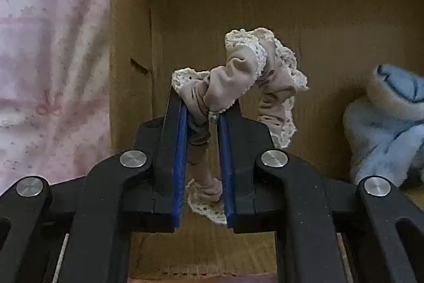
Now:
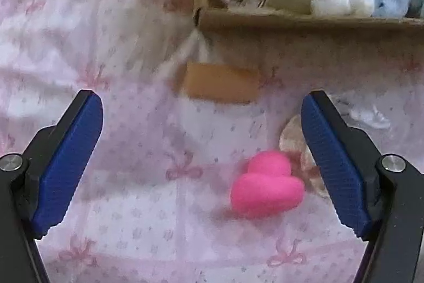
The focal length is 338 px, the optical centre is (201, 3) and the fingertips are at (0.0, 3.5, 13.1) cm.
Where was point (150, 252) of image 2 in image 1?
out of view
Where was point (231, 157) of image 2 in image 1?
out of view
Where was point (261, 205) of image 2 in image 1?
out of view
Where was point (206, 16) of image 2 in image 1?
[149, 258]
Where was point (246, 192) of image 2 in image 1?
out of view
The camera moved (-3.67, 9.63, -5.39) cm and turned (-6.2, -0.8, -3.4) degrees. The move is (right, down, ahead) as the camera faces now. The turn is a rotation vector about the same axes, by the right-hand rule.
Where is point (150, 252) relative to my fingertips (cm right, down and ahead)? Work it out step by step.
Match in image 1: out of view, so can't triangulate
Estimated depth ≈ 16.5 cm
Right of the camera ≈ -3.1 cm
Down from the camera ≈ 15.3 cm
Offset = (right, down, depth) - fingertips = (-3.1, 15.3, 16.5) - (0.0, 3.5, 13.1) = (-3.1, 11.8, 3.4) cm
Would closing now pinch that exact spot? no
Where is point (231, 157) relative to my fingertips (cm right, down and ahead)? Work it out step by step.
Match in image 1: out of view, so can't triangulate
Estimated depth ≈ 21.2 cm
Right of the camera ≈ 2.0 cm
Down from the camera ≈ 10.4 cm
Offset = (right, down, depth) - fingertips = (2.0, 10.4, 21.2) - (0.0, 3.5, 13.1) = (2.0, 6.9, 8.1) cm
Would closing now pinch that exact spot? no
